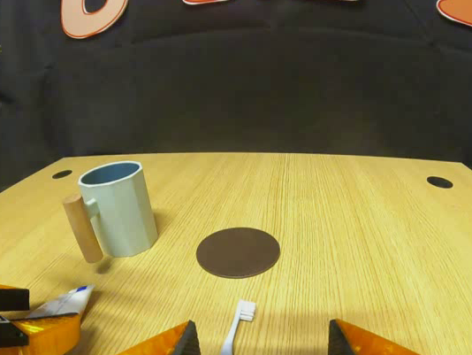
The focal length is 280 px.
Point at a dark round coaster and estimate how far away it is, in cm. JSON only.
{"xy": [239, 250], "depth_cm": 29.9}
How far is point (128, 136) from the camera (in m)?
0.638
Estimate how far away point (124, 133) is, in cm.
63.3
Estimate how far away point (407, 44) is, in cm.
40.4
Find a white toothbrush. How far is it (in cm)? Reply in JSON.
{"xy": [246, 308], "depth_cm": 22.5}
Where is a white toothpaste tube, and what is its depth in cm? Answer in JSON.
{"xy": [69, 304], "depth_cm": 19.7}
